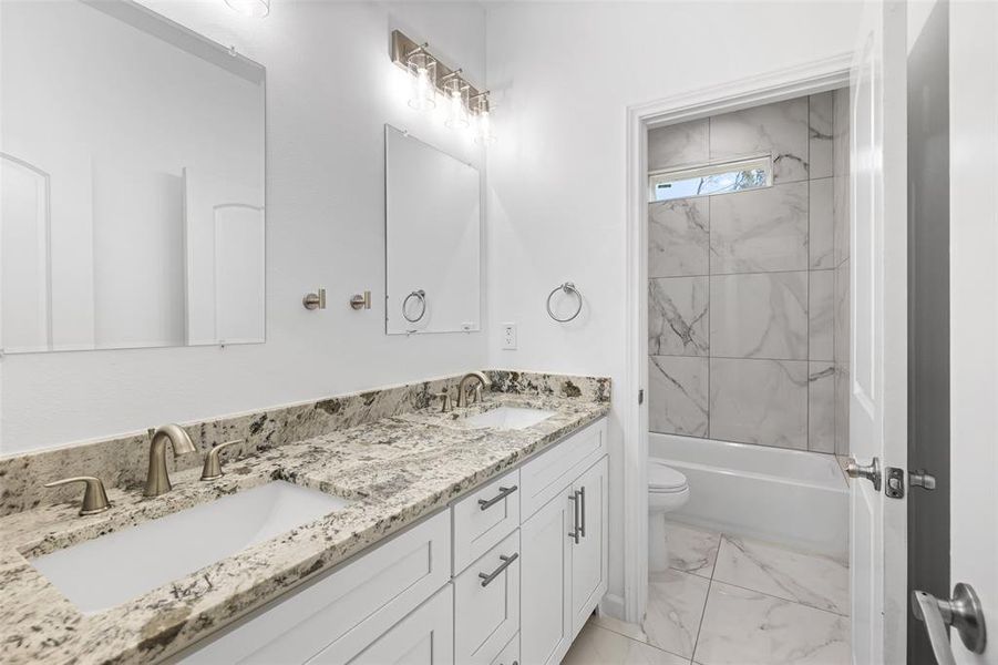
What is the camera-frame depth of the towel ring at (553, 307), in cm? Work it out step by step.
Edges: (566, 281), (566, 323)
True size across the view ≈ 18.2 cm
Apparent size = 323 - 281 = 42 px
Focal length ≈ 460 px
Distance = focal length * true size / apparent size = 460 * 18.2 / 42 = 199.3 cm
